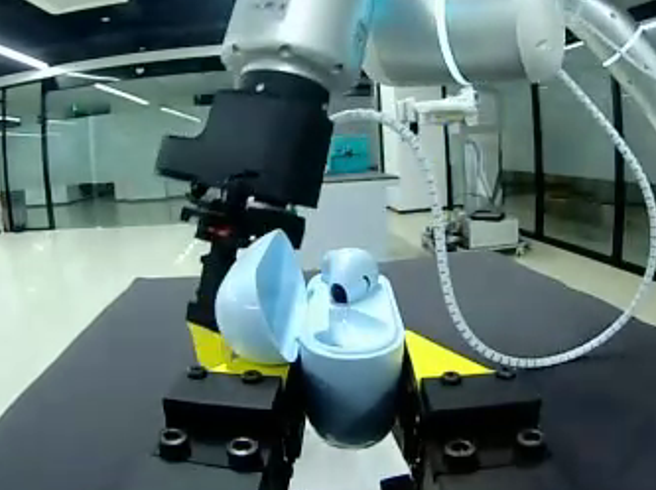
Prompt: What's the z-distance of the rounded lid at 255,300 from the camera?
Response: It's 0.09 metres away.

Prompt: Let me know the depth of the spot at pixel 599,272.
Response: Approximately 2.35 metres.

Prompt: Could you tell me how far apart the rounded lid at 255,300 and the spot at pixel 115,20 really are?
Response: Around 5.21 metres, point to point.

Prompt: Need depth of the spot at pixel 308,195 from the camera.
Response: Close to 0.26 metres.

